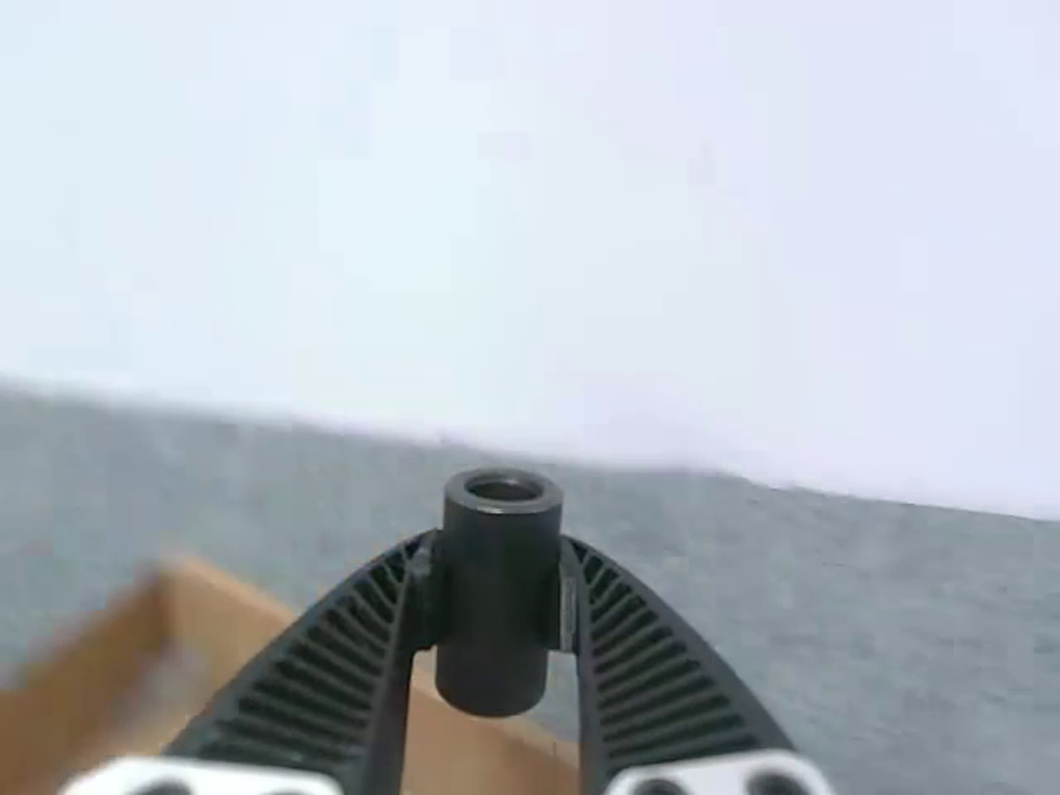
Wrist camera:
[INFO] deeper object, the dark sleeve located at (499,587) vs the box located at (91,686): box
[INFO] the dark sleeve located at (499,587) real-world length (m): 0.039
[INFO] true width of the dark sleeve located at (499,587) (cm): 1.9
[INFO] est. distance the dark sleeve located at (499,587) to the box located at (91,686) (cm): 14.2
